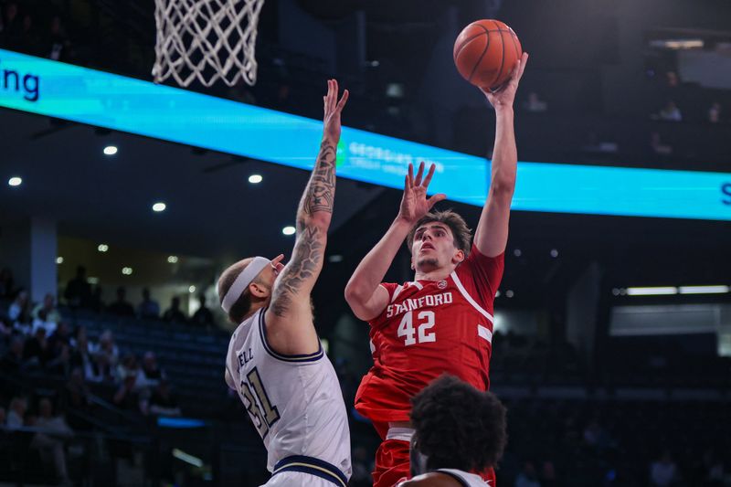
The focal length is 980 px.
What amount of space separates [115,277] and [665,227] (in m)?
14.5

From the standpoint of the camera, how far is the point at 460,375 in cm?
431

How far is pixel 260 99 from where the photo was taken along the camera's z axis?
14969 millimetres

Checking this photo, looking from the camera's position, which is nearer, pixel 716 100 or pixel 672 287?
pixel 716 100

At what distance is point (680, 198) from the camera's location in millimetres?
18672

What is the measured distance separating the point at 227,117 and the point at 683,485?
9967mm

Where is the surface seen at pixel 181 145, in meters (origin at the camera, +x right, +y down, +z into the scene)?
(-2.68, -1.42, 14.21)

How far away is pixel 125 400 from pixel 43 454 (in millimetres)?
2732

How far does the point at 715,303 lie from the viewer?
1029 inches

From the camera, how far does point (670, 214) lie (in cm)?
1870

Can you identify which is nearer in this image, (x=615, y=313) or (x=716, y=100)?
(x=716, y=100)

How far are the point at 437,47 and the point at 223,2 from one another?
27.2 ft

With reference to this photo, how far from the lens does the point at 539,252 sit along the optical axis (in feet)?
74.8

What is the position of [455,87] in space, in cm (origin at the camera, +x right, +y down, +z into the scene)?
(190, -330, 2067)

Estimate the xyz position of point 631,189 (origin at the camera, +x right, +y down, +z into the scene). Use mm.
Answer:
(5040, -1020, 18500)

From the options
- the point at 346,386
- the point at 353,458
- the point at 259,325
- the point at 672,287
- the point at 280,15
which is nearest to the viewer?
the point at 259,325

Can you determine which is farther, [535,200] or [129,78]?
[535,200]

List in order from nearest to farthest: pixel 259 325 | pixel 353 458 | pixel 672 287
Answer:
1. pixel 259 325
2. pixel 353 458
3. pixel 672 287

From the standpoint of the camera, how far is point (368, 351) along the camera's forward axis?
23359mm

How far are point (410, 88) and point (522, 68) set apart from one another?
52.1 ft

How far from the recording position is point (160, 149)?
588 inches

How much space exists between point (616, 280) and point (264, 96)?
487 inches

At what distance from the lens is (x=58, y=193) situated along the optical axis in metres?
17.0
